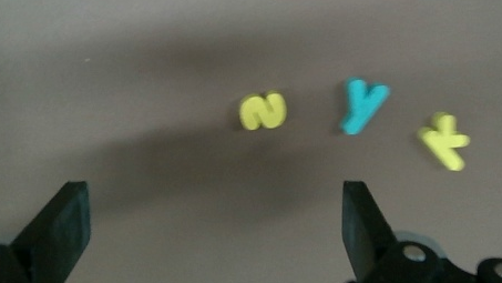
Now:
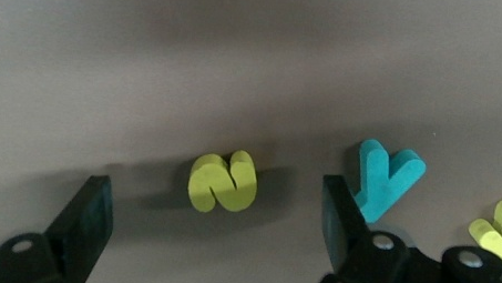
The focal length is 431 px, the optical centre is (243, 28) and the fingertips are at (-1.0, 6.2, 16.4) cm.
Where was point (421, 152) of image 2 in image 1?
[385, 82]
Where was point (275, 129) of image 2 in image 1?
[293, 73]
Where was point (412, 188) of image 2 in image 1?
[381, 103]
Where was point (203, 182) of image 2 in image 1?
[249, 110]
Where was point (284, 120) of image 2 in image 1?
[298, 66]
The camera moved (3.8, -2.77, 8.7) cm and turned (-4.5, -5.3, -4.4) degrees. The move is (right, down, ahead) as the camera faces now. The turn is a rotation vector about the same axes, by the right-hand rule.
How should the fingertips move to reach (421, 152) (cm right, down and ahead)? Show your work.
Match in image 1: (385, 82)
Lens distortion: small
Without the rotation = (385, 82) rotated by (4.5, 5.3, 4.4) degrees = (426, 62)
Disparity in y = 62 - 152 = -90 px
Pixels from centre = 62 - 28 = 34 px
Depth = (focal length * move down - pixels from centre * move ahead) / disparity = (431 * (-2.77) - 34 * 8.7) / (-90) = (-1193.87 - 295.8) / (-90) = -1489.67 / (-90) = 16.6 cm
Right of the camera = (x - centre x) * depth / focal length = (421 - 243) * 16.6 / 431 = 6.9 cm
Down from the camera = (y - centre y) * depth / focal length = (152 - 28) * 16.6 / 431 = 4.8 cm
From the fingertips = (right, down, depth) - fingertips = (6.9, 4.8, 16.6) - (-1.0, 6.2, 16.4) = (7.9, -1.4, 0.2) cm
Is that point where the fingertips would close? no
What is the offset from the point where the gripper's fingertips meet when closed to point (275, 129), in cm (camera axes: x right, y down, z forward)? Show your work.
Match in image 1: (293, 73)
Lens distortion: small
Without the rotation = (293, 73) rotated by (4.5, 5.3, 4.4) degrees = (331, 45)
Disparity in y = 45 - 129 = -84 px
Pixels from centre = 45 - 28 = 17 px
Depth = (focal length * move down - pixels from centre * move ahead) / disparity = (431 * (-2.77) - 17 * 8.7) / (-84) = (-1193.87 - 147.9) / (-84) = -1341.77 / (-84) = 16.0 cm
Right of the camera = (x - centre x) * depth / focal length = (275 - 243) * 16.0 / 431 = 1.2 cm
Down from the camera = (y - centre y) * depth / focal length = (129 - 28) * 16.0 / 431 = 3.7 cm
From the fingertips = (right, down, depth) - fingertips = (1.2, 3.7, 16.0) - (-1.0, 6.2, 16.4) = (2.2, -2.5, -0.4) cm
Is that point where the fingertips would close? no
